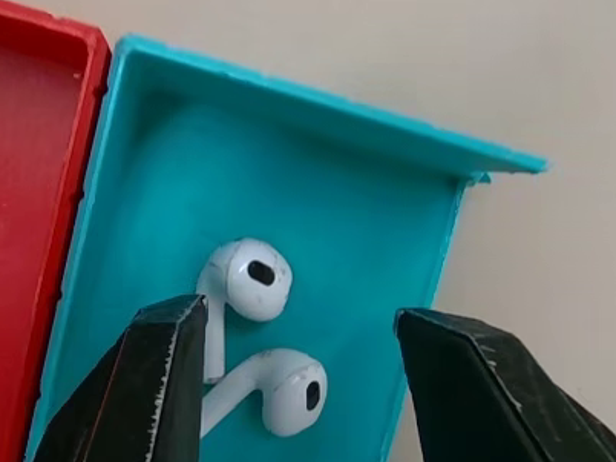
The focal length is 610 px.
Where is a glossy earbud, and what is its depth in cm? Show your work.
Location: (291, 379)
Edges: (264, 352), (264, 424)
Size in pixels = 424 - 352 = 72 px
True size ≈ 1.5 cm
Depth = focal length · true size / size in pixels = 610 · 1.5 / 72 = 12.7 cm
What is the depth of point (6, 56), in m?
0.112
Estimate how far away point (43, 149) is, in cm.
11.6
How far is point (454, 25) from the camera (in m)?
0.125
